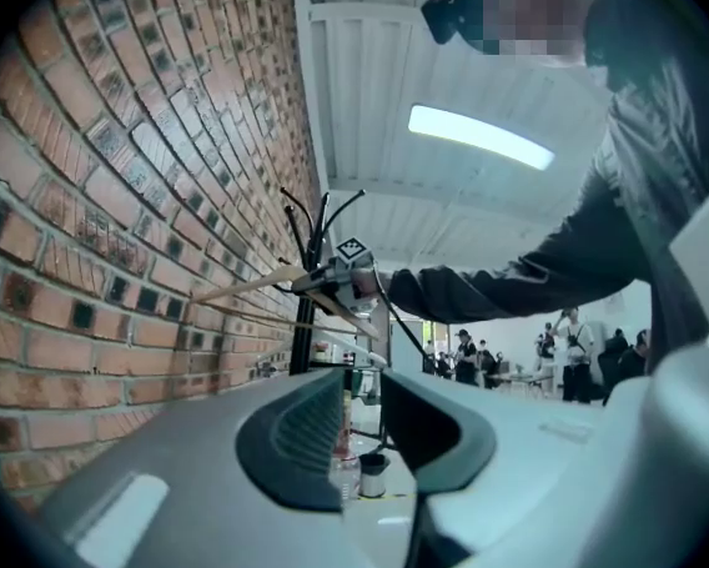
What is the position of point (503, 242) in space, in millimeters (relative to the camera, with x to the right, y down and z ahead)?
(2505, -688, 2597)

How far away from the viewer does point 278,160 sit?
0.70 metres

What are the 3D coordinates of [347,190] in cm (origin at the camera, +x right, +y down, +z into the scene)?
(-7.9, -100.7, 188.4)

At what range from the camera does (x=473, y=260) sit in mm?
3313

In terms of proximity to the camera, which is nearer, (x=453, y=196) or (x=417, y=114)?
(x=417, y=114)

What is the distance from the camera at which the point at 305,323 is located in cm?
48.6

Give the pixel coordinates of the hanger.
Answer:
(252, 281)

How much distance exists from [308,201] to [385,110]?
3.236 ft

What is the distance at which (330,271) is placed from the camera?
393 millimetres

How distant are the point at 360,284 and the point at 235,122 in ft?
1.92

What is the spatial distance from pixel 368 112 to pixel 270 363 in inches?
70.98

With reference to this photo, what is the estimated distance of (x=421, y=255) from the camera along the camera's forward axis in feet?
11.02

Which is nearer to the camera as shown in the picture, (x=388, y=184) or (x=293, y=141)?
(x=293, y=141)

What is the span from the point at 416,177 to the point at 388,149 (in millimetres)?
459

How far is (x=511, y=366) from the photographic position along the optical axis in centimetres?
285.9

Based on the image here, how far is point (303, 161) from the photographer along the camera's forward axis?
1005 millimetres

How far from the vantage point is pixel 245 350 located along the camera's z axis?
0.62 metres

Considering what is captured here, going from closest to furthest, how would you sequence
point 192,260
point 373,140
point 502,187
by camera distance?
point 192,260 → point 373,140 → point 502,187
